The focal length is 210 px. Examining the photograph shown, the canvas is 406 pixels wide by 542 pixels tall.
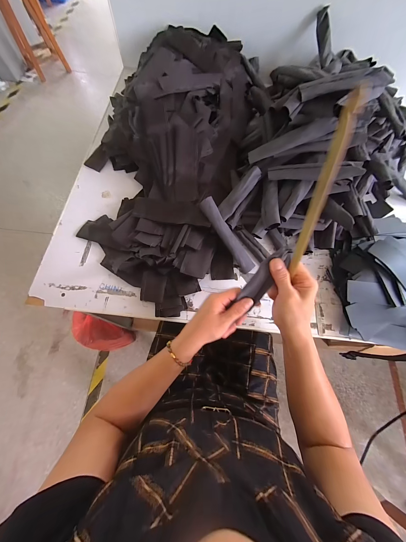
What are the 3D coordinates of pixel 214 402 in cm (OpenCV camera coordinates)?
(2.4, 26.8, 42.3)

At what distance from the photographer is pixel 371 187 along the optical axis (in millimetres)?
563

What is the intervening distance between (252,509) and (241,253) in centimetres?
38.2

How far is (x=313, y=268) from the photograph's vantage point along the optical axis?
1.632 ft

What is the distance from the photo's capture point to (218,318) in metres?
0.33

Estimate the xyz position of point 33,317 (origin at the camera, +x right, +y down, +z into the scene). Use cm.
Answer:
(-92.4, 25.4, 112.4)

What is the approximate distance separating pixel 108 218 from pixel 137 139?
0.21 metres

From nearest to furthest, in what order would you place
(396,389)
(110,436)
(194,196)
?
(110,436) < (194,196) < (396,389)

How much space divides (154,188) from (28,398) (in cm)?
123.1

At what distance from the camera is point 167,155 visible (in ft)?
1.66

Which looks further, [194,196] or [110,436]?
[194,196]

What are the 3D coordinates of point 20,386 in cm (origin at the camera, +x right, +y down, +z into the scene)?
(-91.0, 57.4, 103.1)

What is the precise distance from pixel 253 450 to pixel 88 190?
0.64 m

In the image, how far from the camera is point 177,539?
0.17 m

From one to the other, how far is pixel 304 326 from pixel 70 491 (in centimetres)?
33.8

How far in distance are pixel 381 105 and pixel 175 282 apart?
0.62 m

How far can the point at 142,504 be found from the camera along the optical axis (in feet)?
0.61

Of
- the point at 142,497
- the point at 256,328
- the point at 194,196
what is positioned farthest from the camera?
the point at 194,196

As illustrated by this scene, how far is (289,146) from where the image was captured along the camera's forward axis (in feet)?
1.57

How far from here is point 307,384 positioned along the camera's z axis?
1.123 feet

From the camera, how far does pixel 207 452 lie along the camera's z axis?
0.796 feet

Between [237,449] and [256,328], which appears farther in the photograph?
[256,328]

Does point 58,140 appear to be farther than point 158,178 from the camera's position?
Yes
